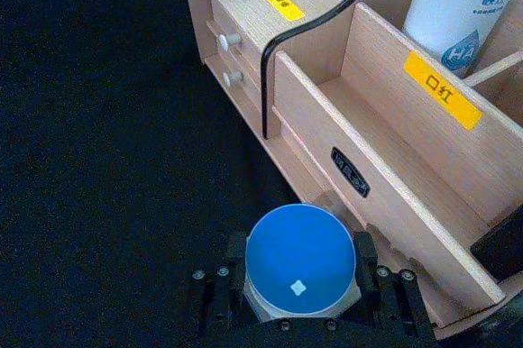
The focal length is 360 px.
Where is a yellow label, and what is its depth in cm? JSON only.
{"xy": [443, 92], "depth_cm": 18.0}
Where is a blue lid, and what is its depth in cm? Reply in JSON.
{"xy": [300, 260], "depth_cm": 15.3}
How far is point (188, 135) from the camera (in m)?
0.275
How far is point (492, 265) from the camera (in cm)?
16.7
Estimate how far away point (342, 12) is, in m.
0.214
